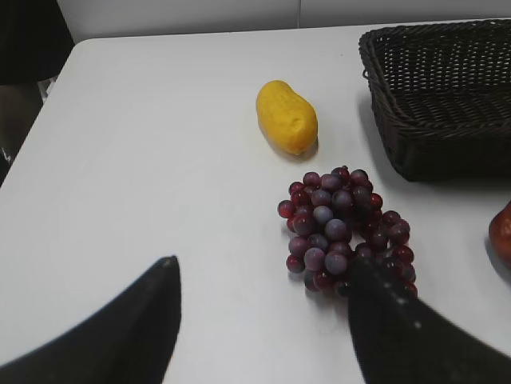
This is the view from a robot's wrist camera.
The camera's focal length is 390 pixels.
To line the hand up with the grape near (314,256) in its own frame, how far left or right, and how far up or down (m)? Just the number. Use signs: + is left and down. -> [-0.045, 0.103]
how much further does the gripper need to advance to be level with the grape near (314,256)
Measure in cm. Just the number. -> 17.8
